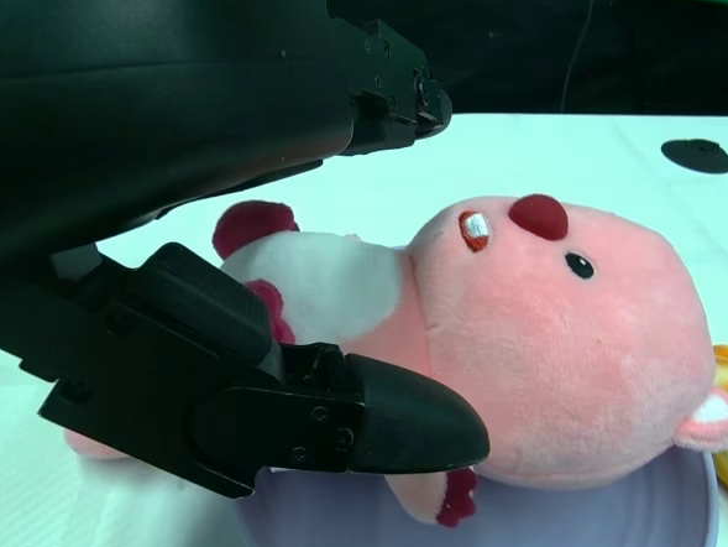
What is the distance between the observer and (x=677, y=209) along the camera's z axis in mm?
371

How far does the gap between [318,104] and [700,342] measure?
0.149 metres

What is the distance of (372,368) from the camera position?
10.3cm

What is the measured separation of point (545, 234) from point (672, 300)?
1.85 inches

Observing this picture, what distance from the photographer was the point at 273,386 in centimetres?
9.0

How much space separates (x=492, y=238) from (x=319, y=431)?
0.100m

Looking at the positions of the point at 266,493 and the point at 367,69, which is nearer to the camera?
the point at 367,69

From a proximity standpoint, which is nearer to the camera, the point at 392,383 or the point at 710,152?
the point at 392,383

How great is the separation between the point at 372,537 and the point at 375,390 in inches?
4.84

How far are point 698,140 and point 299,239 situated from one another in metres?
0.447

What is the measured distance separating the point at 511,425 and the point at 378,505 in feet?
0.273

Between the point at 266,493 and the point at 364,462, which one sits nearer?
the point at 364,462

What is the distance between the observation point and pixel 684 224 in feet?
1.168

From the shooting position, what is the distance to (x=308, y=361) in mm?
104

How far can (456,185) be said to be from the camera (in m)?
0.385

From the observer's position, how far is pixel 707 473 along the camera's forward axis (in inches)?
7.52

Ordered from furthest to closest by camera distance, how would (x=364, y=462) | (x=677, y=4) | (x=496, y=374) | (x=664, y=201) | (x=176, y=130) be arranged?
(x=677, y=4), (x=664, y=201), (x=496, y=374), (x=364, y=462), (x=176, y=130)

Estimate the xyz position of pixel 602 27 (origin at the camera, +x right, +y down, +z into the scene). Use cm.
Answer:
(32.1, -33.1, 65.7)

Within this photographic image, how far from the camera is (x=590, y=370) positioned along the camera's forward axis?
0.475 feet

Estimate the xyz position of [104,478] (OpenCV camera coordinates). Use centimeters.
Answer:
(-11.1, 8.8, 20.6)

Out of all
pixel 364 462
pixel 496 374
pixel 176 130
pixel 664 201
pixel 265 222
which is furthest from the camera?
pixel 664 201

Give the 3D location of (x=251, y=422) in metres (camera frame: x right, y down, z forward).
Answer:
(-0.021, 0.027, 0.090)

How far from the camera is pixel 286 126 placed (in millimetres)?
78
